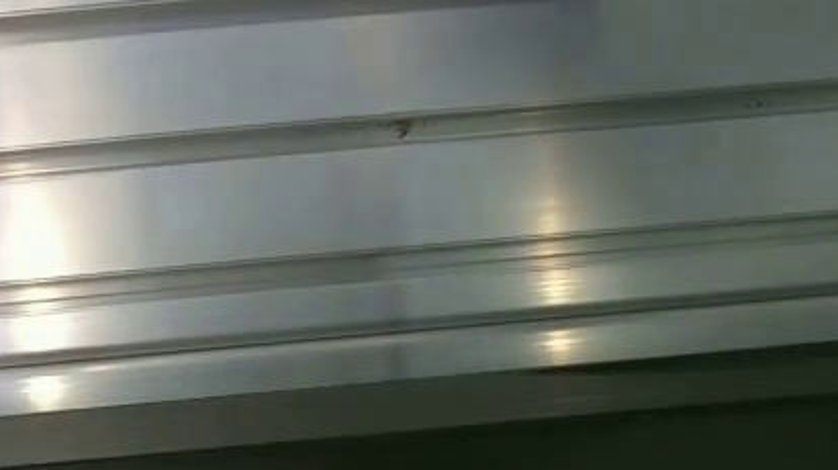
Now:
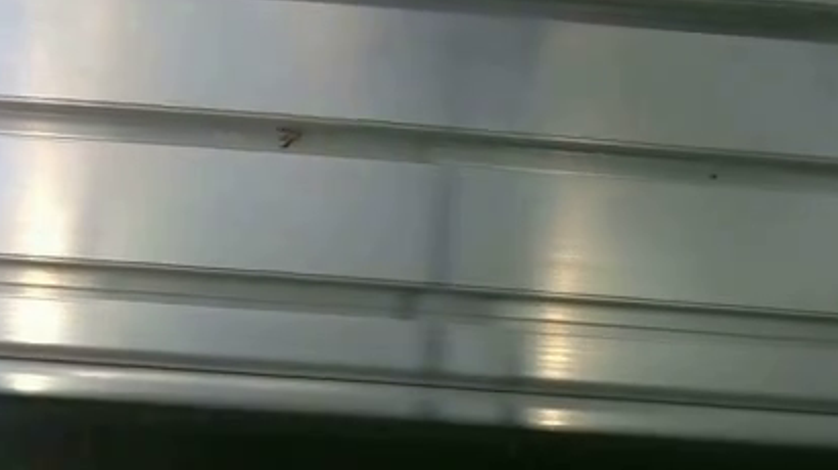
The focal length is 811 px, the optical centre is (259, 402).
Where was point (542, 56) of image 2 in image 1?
[603, 27]
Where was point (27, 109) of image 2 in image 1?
[183, 139]
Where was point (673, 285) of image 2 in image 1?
[731, 204]
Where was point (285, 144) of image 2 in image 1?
[401, 135]
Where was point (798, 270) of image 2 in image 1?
[833, 176]
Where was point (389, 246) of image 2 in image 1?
[496, 208]
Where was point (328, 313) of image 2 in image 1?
[454, 271]
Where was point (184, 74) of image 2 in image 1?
[308, 89]
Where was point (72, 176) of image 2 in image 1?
[229, 190]
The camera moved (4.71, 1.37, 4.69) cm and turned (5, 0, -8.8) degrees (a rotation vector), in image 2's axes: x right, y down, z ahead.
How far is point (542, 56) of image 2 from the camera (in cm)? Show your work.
Same point in image 1: (603, 27)
Lens distortion: small
With the camera's turn undone = (603, 27) rotated by (-5, 0, 8.8) degrees = (638, 164)
Disparity in y = 164 - 56 = 108 px
Pixels from centre = 164 - 402 = -238 px
Depth = (focal length × move down - pixels from centre × move ahead) / disparity = (811 × 1.37 - (-238) × 4.69) / 108 = (1111.07 - (-1116.22)) / 108 = 2227.29 / 108 = 20.6 cm
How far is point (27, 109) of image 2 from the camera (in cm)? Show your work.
Same point in image 1: (183, 139)
Lens distortion: small
With the camera's turn undone = (183, 139) rotated by (-5, 0, 8.8) degrees = (220, 207)
Disparity in x = 220 - 27 = 193 px
Pixels from centre = 220 - 259 = -39 px
Depth = (focal length × move right - pixels from centre × move ahead) / disparity = (811 × 4.71 - (-39) × 4.69) / 193 = (3819.81 - (-182.91)) / 193 = 4002.72 / 193 = 20.7 cm
